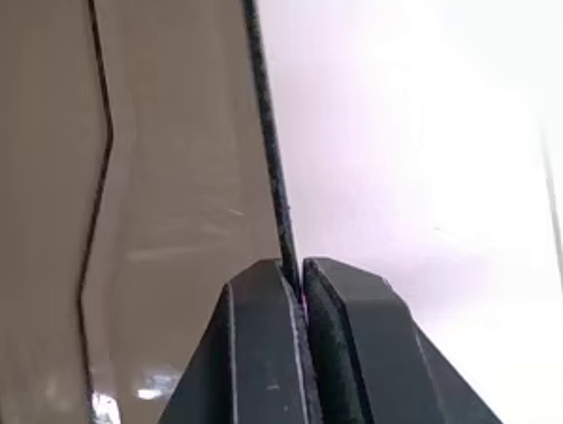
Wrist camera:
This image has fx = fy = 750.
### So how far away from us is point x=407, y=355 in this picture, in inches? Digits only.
2.8

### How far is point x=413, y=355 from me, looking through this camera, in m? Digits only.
0.072

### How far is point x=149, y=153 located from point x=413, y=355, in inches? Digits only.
3.0

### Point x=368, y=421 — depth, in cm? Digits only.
6.4

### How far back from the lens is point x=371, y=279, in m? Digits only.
0.086

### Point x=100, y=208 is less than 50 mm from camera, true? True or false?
False

